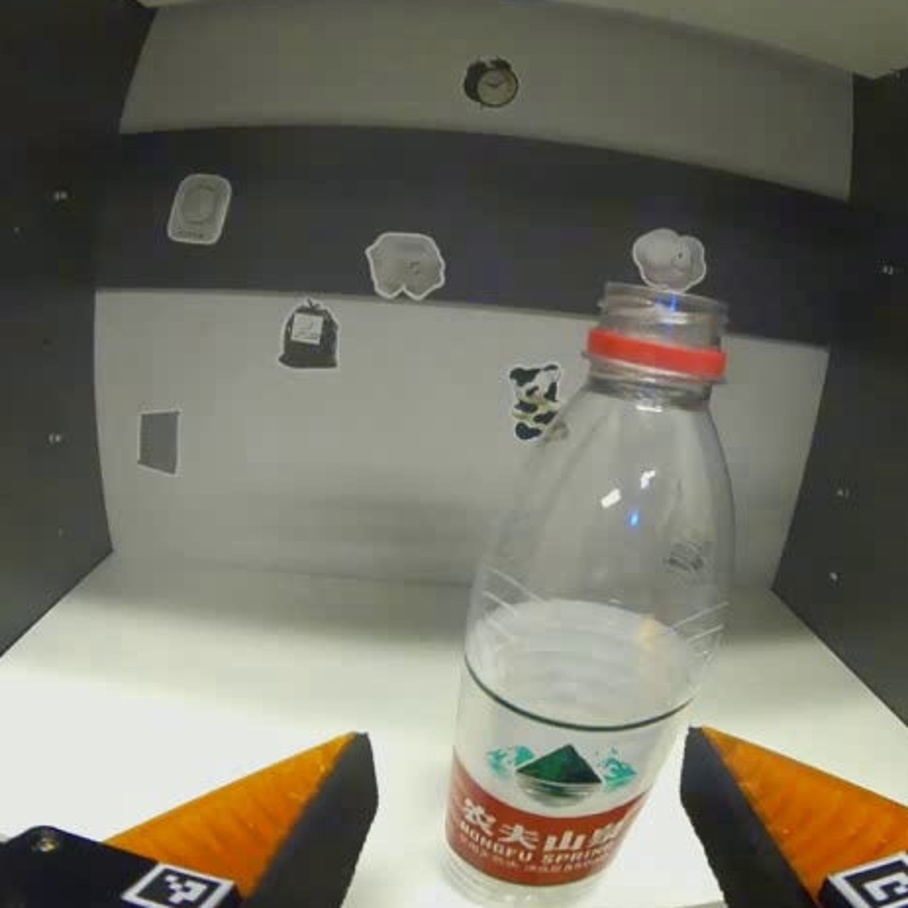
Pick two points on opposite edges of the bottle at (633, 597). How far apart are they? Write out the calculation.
True size ~ 5.6 cm
Opposite edges: (479, 569), (722, 614)
Apparent size = sqrt((722 - 479)**2 + (614 - 569)**2) = 247 px
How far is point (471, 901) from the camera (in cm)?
16.5
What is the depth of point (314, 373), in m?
0.357
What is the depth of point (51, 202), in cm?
25.3
